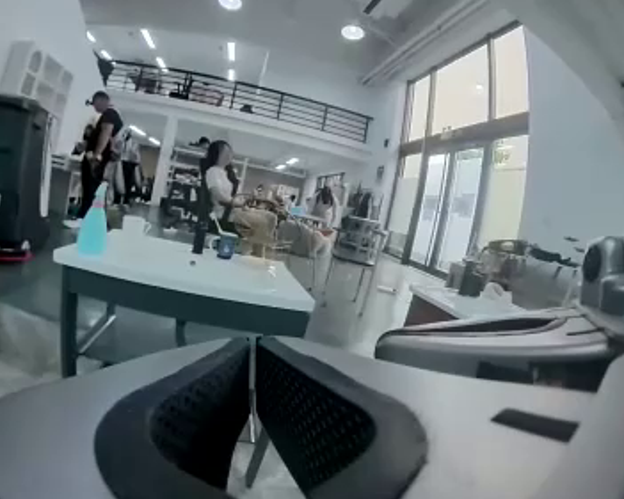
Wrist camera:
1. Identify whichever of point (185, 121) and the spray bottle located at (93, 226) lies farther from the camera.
point (185, 121)
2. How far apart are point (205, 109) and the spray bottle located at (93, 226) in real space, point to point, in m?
approximately 5.9 metres
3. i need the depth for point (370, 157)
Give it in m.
approximately 6.6 metres
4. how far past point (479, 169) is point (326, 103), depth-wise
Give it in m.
approximately 2.2 metres
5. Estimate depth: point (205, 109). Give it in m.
approximately 5.3 metres
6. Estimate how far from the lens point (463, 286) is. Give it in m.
approximately 1.3 metres
